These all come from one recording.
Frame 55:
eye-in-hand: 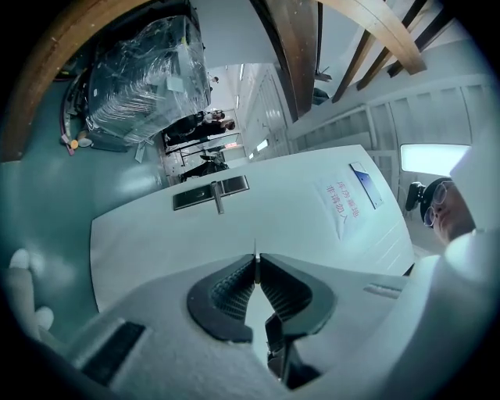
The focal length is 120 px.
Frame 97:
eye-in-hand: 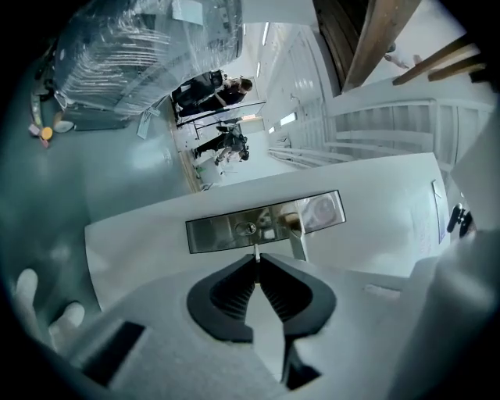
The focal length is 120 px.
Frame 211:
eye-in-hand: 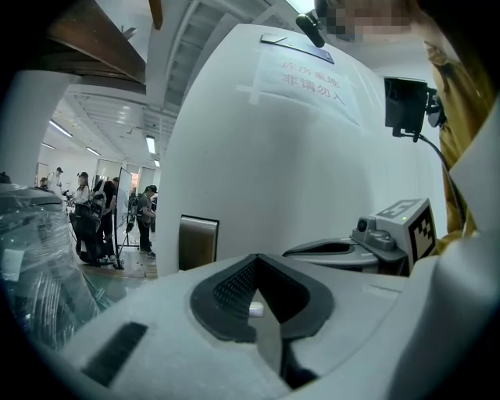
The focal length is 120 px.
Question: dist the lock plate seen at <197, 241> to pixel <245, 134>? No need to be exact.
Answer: Around 19 cm.

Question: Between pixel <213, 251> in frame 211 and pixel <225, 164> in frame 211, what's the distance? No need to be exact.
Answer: Around 14 cm.

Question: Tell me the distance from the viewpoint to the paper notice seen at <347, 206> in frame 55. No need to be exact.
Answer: Around 43 cm.

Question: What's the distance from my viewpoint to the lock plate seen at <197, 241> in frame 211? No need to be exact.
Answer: Around 17 cm.

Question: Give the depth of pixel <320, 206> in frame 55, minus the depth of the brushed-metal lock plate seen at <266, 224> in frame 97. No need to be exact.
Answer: 25 cm.

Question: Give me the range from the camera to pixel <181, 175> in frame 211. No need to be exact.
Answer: Around 17 cm.

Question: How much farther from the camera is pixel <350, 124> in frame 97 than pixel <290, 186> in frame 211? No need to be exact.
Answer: 80 cm.

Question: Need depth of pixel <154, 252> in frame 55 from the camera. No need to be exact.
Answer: Around 37 cm.

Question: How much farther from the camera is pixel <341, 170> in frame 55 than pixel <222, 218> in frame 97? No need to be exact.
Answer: 31 cm.

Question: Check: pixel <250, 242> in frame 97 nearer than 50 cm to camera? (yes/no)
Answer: Yes.

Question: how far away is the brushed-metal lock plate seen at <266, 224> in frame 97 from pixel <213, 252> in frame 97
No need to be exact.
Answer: Around 10 cm.

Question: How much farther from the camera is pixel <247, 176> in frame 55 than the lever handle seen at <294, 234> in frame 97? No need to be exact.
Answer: 31 cm.

